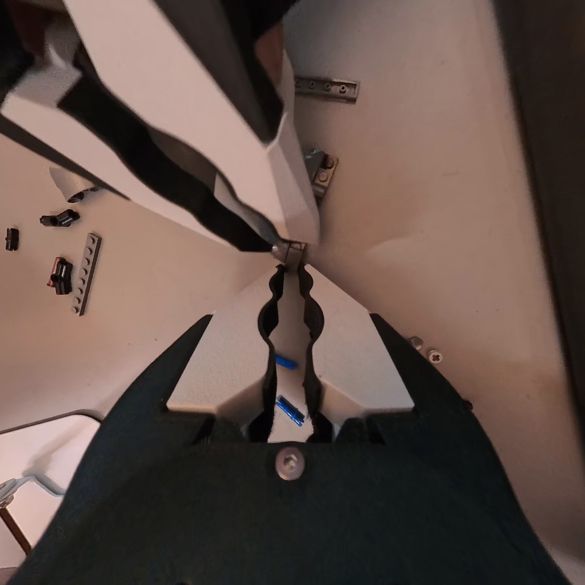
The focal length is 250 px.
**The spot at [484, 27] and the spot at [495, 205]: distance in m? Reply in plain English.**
I'd say 0.081 meters.

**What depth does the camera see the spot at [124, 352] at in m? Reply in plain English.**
The depth is 0.189 meters.

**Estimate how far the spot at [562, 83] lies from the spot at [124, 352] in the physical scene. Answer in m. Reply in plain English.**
0.291 meters or so.

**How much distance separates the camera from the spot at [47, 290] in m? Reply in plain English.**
I'd estimate 0.188 meters.

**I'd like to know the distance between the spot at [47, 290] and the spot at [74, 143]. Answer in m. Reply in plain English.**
approx 0.167 meters

